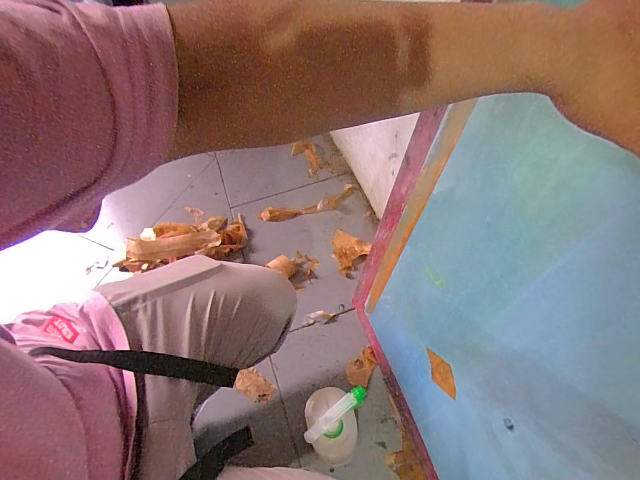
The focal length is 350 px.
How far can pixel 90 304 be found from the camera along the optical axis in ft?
1.419

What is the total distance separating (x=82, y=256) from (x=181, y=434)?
68.3 centimetres

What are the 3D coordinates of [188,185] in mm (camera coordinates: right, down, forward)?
(-370, -153, 993)

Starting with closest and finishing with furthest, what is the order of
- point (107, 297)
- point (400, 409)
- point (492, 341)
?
point (492, 341) < point (107, 297) < point (400, 409)

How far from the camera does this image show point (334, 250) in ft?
2.856

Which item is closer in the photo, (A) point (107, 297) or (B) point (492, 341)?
(B) point (492, 341)

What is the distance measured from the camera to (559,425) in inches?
12.28

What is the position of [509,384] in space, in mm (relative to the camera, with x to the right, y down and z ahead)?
(195, 149, 362)

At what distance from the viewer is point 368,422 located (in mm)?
650

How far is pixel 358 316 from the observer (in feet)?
2.383

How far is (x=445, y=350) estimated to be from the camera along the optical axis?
463 millimetres

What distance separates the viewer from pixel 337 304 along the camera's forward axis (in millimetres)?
774

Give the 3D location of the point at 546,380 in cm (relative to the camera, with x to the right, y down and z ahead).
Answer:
(20.2, 12.5, 31.4)

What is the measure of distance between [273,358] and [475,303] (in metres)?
0.455

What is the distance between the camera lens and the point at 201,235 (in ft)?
2.706

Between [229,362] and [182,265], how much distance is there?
16.1 cm

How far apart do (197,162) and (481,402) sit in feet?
2.944

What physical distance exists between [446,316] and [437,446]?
0.744 feet

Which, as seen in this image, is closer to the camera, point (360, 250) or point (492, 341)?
point (492, 341)

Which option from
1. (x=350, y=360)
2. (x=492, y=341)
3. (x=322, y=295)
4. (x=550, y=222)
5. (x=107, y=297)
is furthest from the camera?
(x=322, y=295)

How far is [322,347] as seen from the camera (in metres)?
0.727

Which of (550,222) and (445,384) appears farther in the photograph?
(445,384)

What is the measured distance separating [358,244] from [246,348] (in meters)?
0.445
